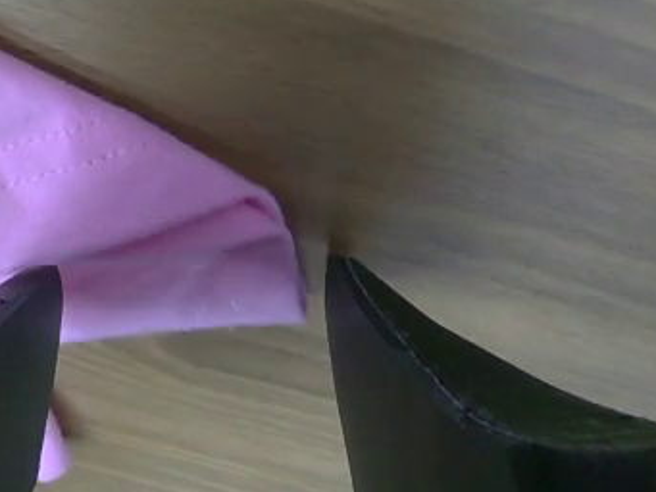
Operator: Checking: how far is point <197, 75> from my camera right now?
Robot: 12.3 centimeters.
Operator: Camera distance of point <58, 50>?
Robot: 11.9 centimeters.
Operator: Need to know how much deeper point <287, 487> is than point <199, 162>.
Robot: 8.3 centimeters.
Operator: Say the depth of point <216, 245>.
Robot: 14.2 centimeters.
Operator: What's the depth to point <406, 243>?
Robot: 14.9 centimeters.
